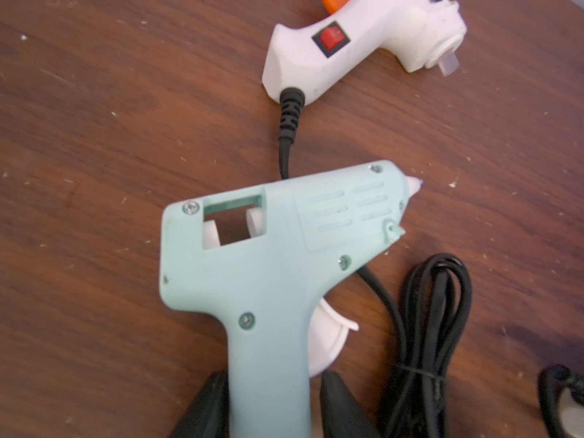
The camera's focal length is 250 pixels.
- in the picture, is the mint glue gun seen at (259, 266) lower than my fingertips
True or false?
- False
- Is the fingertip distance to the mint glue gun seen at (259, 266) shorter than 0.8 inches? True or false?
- False
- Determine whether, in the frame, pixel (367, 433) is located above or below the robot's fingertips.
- Below
